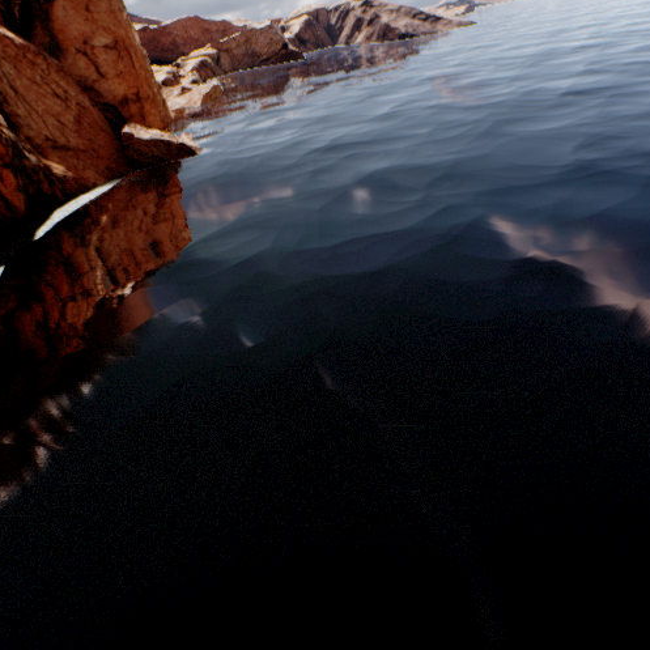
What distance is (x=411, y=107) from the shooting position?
37690 mm

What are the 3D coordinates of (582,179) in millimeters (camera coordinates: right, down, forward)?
(11206, -6337, 19727)

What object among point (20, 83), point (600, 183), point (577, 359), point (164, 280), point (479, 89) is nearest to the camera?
point (577, 359)

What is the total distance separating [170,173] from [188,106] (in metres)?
35.4

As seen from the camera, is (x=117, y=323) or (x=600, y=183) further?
(x=600, y=183)

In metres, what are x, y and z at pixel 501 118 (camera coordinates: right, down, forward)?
(12.00, -14.20, 30.74)

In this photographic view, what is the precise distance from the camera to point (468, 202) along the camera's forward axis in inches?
748

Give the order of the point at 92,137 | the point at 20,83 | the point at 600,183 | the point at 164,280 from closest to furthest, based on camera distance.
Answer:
the point at 164,280, the point at 600,183, the point at 20,83, the point at 92,137

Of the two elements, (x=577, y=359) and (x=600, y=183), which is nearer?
(x=577, y=359)

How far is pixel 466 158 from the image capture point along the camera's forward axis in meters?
24.1

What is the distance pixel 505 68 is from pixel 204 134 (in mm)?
33852

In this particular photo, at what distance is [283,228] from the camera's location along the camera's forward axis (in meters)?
18.9

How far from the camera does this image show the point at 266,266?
15950 mm

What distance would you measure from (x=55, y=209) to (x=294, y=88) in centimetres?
4495

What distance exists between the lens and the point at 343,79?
6065 cm

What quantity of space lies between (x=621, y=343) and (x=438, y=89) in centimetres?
4055

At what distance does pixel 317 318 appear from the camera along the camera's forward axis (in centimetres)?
1277

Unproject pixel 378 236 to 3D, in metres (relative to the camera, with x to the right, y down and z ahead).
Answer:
(2.05, -3.52, 17.10)

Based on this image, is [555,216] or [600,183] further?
[600,183]

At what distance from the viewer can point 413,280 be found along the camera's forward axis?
1402 centimetres

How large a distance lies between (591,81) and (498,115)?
12.1 m

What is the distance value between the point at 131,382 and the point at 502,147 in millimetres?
23821

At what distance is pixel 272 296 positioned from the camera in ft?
46.3
